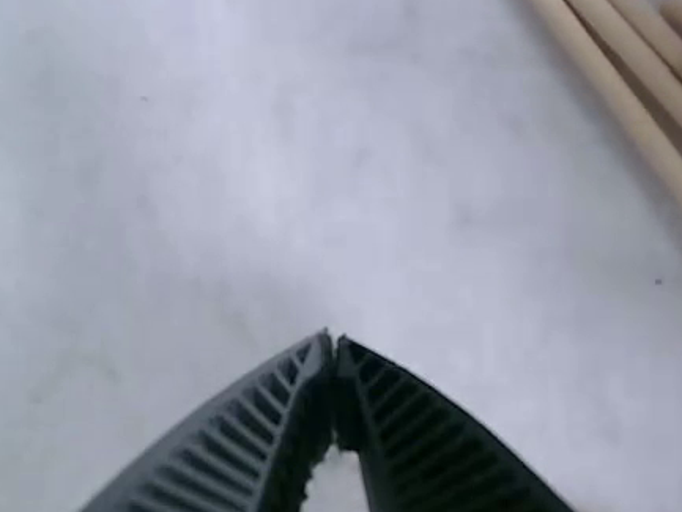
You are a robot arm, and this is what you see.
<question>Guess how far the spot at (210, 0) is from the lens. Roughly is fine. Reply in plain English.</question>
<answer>The spot at (210, 0) lies at roughly 186 mm from the camera.</answer>
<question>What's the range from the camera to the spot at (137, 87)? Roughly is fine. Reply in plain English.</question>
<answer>In this image, the depth of the spot at (137, 87) is roughly 190 mm.</answer>
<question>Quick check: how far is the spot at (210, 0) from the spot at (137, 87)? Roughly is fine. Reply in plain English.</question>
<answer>The 3D distance between the spot at (210, 0) and the spot at (137, 87) comes to 30 mm.</answer>
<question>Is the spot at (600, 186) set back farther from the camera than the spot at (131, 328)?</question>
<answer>nope</answer>
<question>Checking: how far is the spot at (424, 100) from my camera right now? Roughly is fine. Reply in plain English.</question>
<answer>The depth of the spot at (424, 100) is 169 mm.</answer>
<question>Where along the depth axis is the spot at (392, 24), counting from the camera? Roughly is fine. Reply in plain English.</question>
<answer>Relative to the camera, the spot at (392, 24) sits at a depth of 172 mm.</answer>
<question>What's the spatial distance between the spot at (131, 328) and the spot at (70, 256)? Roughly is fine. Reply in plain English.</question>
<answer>The vector from the spot at (131, 328) to the spot at (70, 256) has a length of 26 mm.</answer>
